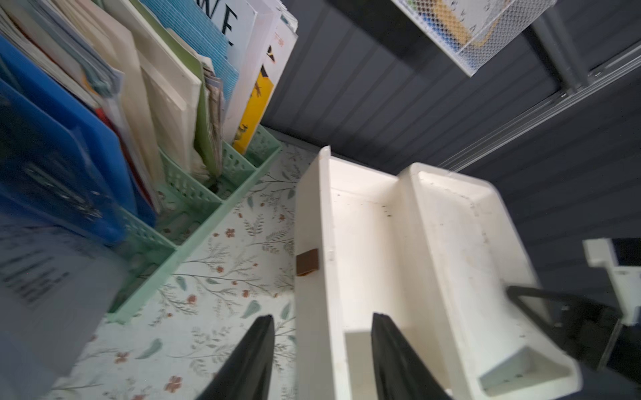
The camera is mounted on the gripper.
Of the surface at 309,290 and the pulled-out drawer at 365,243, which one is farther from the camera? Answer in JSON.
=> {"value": "pulled-out drawer at 365,243"}
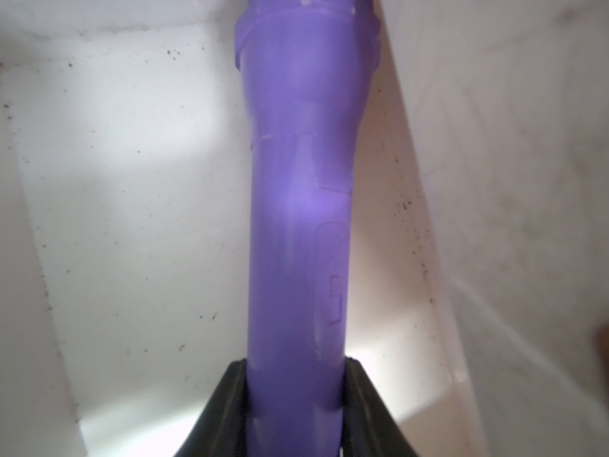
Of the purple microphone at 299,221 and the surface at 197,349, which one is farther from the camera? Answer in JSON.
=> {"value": "surface at 197,349"}
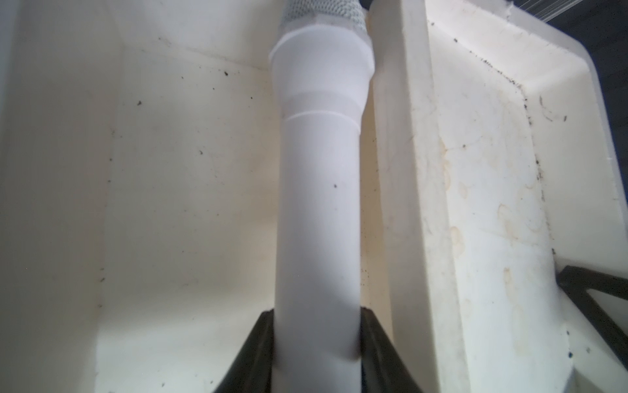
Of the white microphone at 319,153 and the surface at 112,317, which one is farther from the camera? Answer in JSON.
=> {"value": "surface at 112,317"}
